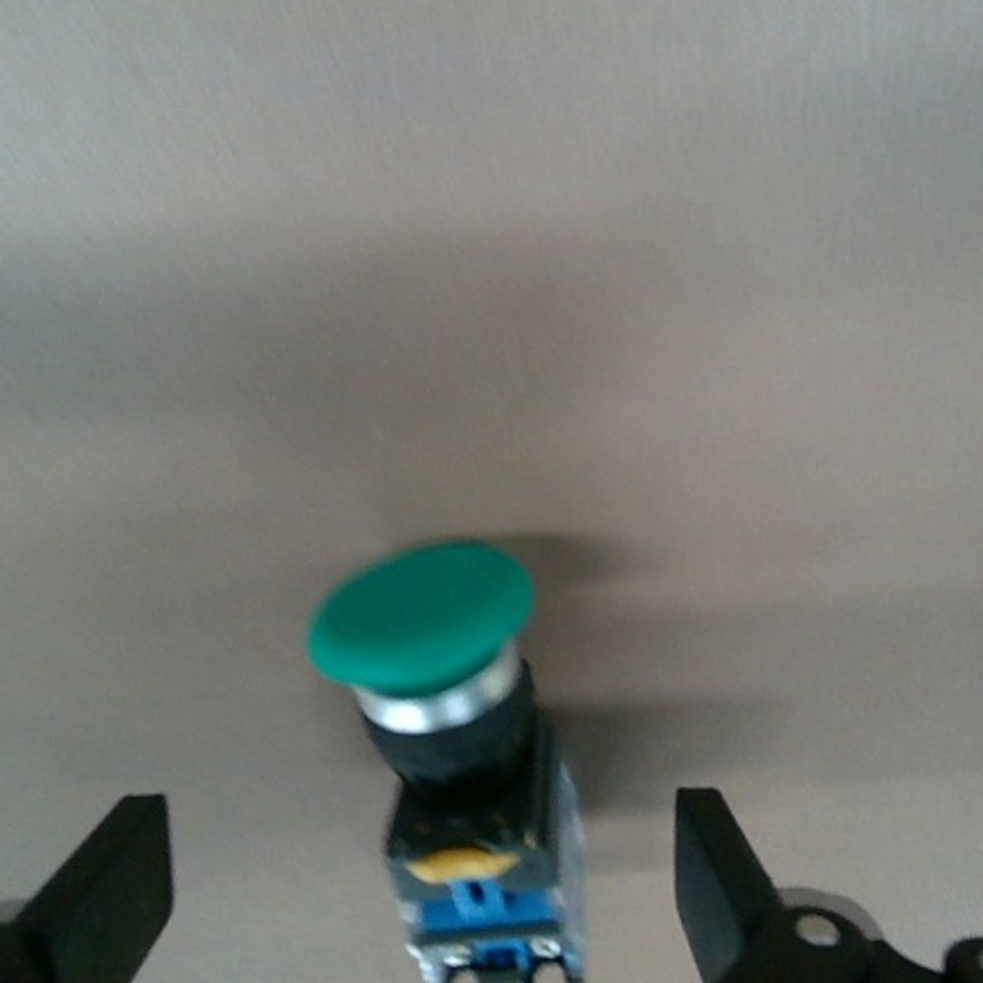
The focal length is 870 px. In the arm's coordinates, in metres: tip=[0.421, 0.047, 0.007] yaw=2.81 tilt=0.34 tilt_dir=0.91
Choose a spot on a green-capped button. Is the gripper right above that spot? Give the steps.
Green-capped button: at (442, 779)
Where the gripper would land: (426, 811)
Error right in the picture: about 0.005 m
Error up in the picture: about 0.019 m
Picture right, in the arm's axes = (cos(yaw), sin(yaw)) = (cos(2.81), sin(2.81)) = (-0.946, 0.326)
Picture up, in the arm's axes = (-sin(yaw), cos(yaw)) = (-0.326, -0.946)
Move = error right * picture right + error up * picture up = 0.005 * (-0.946, 0.326) + 0.019 * (-0.326, -0.946) = (-0.011, -0.016) m
Goal = tip + move = (0.421, 0.047) + (-0.011, -0.016) = (0.410, 0.031) m
Distance to move = sqrt((-0.011)^2 + (-0.016)^2) = 0.019 m
Lined up (within 0.02 m)? 0.019 < 0.02, so yes
